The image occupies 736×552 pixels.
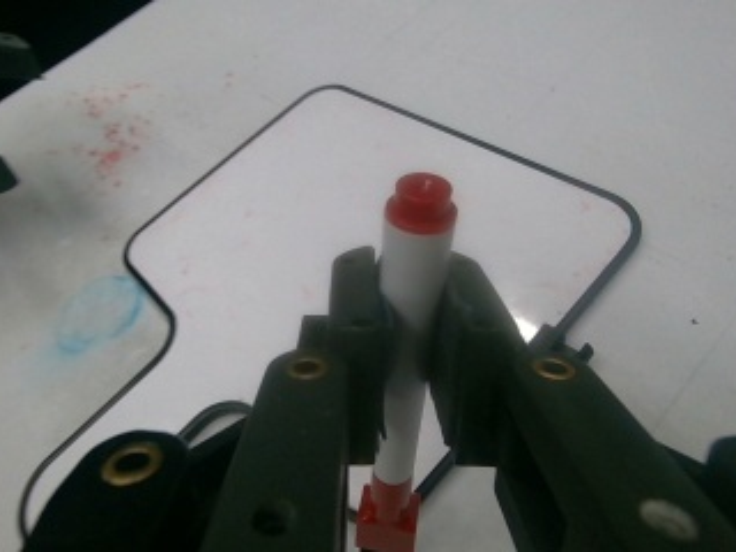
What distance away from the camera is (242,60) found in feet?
1.154

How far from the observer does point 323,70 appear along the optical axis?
0.318 meters

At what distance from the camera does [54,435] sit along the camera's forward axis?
212mm

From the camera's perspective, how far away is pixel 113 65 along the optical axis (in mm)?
402

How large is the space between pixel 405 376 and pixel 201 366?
0.456ft

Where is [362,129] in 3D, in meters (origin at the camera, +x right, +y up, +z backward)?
(-0.003, 0.079, -0.269)

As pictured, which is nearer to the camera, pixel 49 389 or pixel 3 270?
pixel 49 389

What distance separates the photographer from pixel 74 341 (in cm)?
24.1

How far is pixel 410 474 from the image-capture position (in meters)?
0.108

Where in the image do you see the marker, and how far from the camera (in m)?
(415, 334), 0.090 m

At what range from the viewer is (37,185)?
1.086 feet

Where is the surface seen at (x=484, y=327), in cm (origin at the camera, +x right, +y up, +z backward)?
(1.8, -0.8, -7.6)

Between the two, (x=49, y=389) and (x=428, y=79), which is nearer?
(x=49, y=389)

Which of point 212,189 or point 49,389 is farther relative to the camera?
point 212,189

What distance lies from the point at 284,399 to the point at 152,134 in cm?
31.4

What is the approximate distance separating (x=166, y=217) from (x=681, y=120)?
256mm

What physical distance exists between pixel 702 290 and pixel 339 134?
18.3cm

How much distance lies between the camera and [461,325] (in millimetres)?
77
